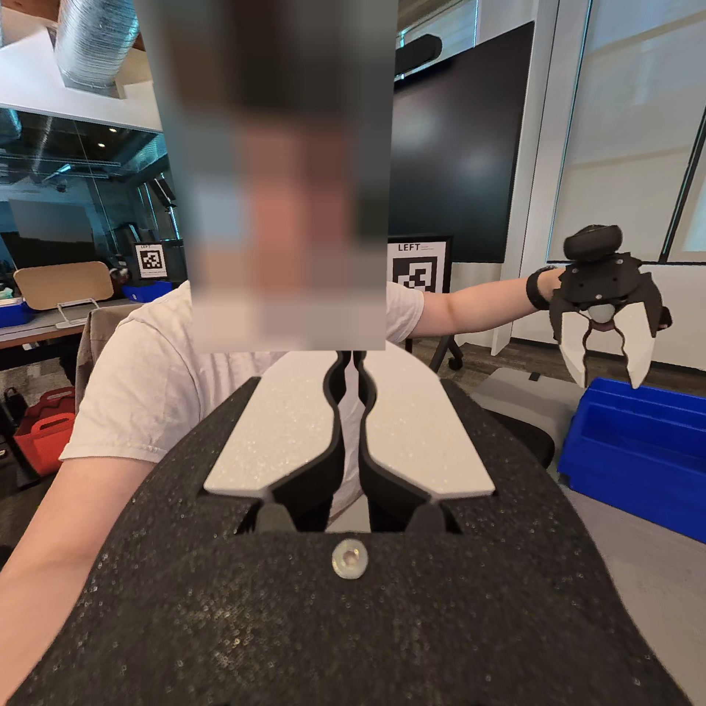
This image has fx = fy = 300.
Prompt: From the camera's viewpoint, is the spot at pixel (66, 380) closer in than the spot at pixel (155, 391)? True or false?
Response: False

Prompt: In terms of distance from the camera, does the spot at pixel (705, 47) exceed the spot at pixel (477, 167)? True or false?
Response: True

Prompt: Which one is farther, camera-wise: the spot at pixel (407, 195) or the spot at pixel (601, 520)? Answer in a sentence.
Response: In this photo, of the spot at pixel (407, 195) and the spot at pixel (601, 520), the more distant one is the spot at pixel (407, 195).

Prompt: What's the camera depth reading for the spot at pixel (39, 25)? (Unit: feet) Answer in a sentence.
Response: The camera sees the spot at pixel (39, 25) at a depth of 8.5 feet.

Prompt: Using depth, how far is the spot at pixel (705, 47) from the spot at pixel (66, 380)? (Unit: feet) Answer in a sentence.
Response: The spot at pixel (705, 47) and the spot at pixel (66, 380) are 16.7 feet apart.

